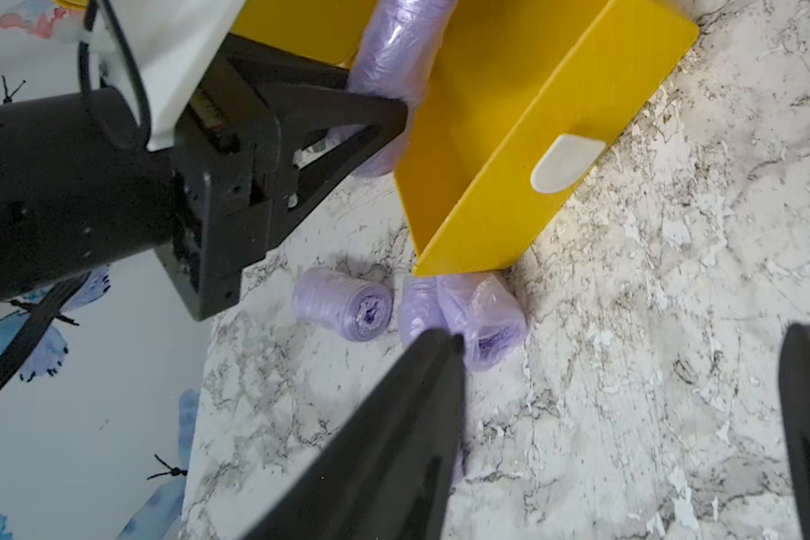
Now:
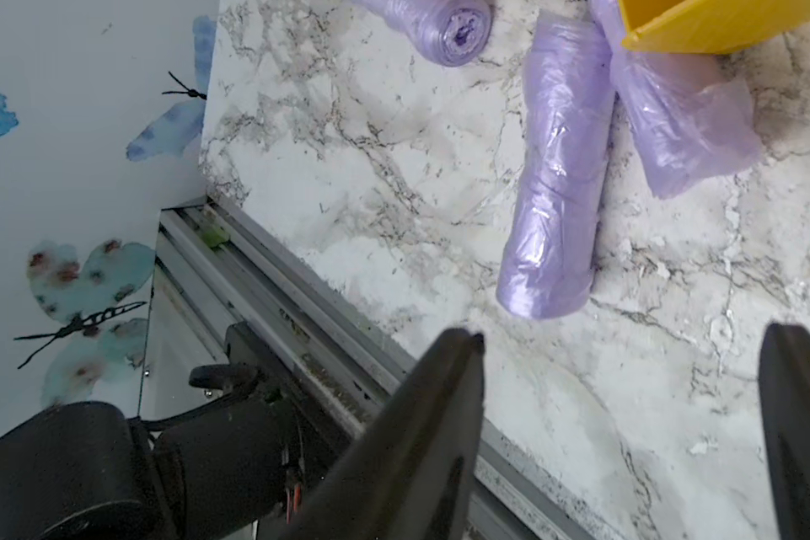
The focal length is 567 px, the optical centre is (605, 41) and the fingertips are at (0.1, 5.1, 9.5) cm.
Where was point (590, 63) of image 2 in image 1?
[433, 300]
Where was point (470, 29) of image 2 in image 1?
[376, 309]
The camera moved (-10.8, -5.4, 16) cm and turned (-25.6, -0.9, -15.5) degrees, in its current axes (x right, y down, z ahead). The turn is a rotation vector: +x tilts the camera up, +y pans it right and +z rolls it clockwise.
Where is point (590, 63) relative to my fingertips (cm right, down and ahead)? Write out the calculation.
Match in image 1: (433, 300)
Lens distortion: small
With the camera's turn undone = (433, 300) rotated by (25.6, 0.9, 15.5) degrees = (430, -16)
Disparity in x = 430 - 590 = -160 px
Pixels from centre = 430 - 605 = -175 px
Depth = (focal length × move right - pixels from centre × move ahead) / disparity = (567 × (-10.8) - (-175) × 16) / (-160) = (-6123.6 - (-2800)) / (-160) = -3323.6 / (-160) = 20.8 cm
Right of the camera = (x - centre x) × depth / focal length = (590 - 605) × 20.8 / 567 = -0.6 cm
Down from the camera = (y - centre y) × depth / focal length = (63 - 41) × 20.8 / 567 = 0.8 cm
Offset = (right, down, depth) - fingertips = (-0.6, 0.8, 20.8) - (0.1, 5.1, 9.5) = (-0.7, -4.3, 11.3) cm
Between the fingers? no
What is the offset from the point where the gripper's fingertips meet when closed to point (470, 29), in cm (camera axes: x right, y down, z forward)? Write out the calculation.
Match in image 1: (376, 309)
Lens distortion: small
With the camera's turn undone = (376, 309) rotated by (25.6, 0.9, 15.5) degrees = (378, -22)
Disparity in x = 378 - 470 = -92 px
Pixels from centre = 378 - 605 = -227 px
Depth = (focal length × move right - pixels from centre × move ahead) / disparity = (567 × (-10.8) - (-227) × 16) / (-92) = (-6123.6 - (-3632)) / (-92) = -2491.6 / (-92) = 27.1 cm
Right of the camera = (x - centre x) × depth / focal length = (470 - 605) × 27.1 / 567 = -6.5 cm
Down from the camera = (y - centre y) × depth / focal length = (29 - 41) × 27.1 / 567 = -0.6 cm
Offset = (right, down, depth) - fingertips = (-6.5, -0.6, 27.1) - (0.1, 5.1, 9.5) = (-6.6, -5.7, 17.6) cm
Between the fingers? no
